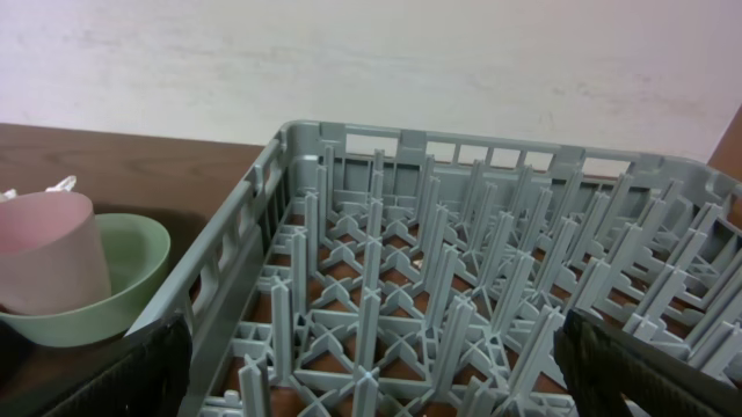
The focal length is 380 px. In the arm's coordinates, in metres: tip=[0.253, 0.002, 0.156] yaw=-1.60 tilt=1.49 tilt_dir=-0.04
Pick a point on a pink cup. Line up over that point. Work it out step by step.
Pink cup: pixel (55, 282)
Spot straight below the gripper: below the picture
Gap right in the picture ≈ -0.199 m
Gap up in the picture ≈ 0.121 m
Picture right, in the arm's axes = (cos(yaw), sin(yaw)) = (cos(-1.60), sin(-1.60)) = (-0.029, -1.000)
Picture up, in the arm's axes = (-sin(yaw), cos(yaw)) = (1.000, -0.029)
Move = gap right · picture right + gap up · picture up = -0.199 · (-0.029, -1.000) + 0.121 · (1.000, -0.029) = (0.127, 0.195) m
Target = tip + move = (0.253, 0.002) + (0.127, 0.195) = (0.380, 0.197) m
Distance to move = √(0.127² + 0.195²) = 0.233 m
Lined up before the move (within 0.02 m)? 0.233 ≥ 0.02, so no
